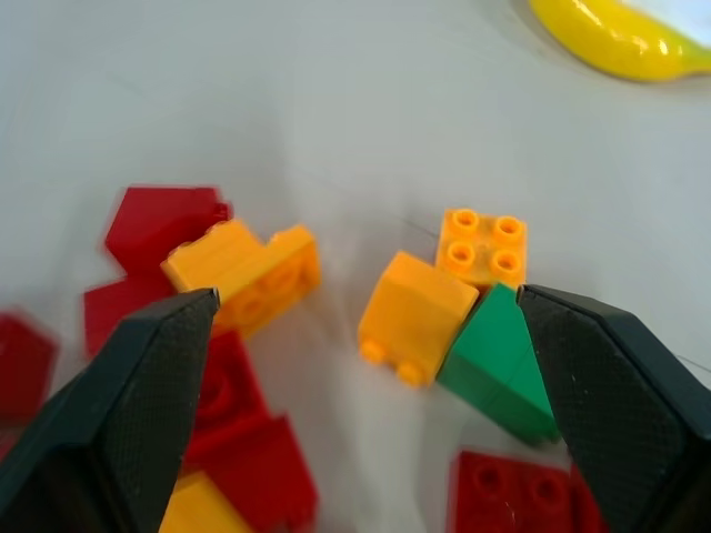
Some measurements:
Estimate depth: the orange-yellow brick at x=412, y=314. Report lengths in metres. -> 0.132
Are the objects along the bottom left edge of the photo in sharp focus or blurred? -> Blurred
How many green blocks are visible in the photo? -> One
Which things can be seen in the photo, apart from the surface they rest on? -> Toy bricks, a shiny yellow object and two dark gripper fingers
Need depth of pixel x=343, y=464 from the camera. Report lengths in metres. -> 0.130
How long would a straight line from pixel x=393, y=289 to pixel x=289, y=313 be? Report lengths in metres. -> 0.044
